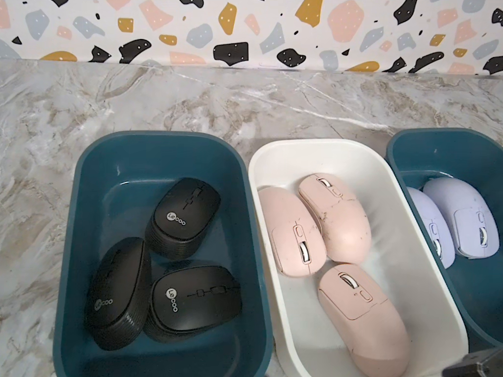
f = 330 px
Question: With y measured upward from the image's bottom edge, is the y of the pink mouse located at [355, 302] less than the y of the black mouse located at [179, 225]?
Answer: yes

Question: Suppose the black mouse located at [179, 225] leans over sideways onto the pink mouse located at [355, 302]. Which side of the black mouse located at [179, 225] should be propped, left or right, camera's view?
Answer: right

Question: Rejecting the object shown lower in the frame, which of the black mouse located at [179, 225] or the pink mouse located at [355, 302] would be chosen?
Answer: the black mouse

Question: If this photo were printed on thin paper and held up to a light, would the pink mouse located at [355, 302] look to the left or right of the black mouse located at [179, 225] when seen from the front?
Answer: right

